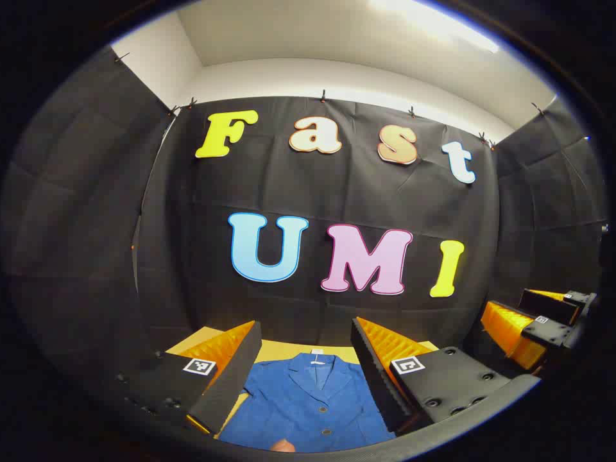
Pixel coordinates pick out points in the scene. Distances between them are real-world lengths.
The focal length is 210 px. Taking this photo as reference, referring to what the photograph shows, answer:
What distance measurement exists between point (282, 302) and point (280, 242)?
294mm

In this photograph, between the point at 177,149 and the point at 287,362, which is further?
the point at 177,149

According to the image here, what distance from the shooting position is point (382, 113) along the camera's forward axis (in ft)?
3.015

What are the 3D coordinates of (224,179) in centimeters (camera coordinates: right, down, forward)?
(-37.9, -26.5, 85.3)

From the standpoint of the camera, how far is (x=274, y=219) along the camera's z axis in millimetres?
835

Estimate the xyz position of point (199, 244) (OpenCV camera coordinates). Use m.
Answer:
(-0.493, 0.069, 0.837)

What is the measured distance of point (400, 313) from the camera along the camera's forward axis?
2.607ft

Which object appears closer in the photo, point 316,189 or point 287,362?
point 287,362

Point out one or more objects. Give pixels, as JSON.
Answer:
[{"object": "blue garment", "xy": [310, 405]}]

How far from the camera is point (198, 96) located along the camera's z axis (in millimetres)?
971

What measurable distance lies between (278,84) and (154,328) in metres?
1.794

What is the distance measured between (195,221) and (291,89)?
1.038m

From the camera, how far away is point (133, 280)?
2.369 ft

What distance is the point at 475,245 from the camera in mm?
794

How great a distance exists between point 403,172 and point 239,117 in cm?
90.4

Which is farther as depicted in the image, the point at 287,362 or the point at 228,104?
the point at 228,104

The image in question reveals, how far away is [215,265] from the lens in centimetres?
83.5

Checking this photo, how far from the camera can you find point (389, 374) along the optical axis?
6.4 centimetres
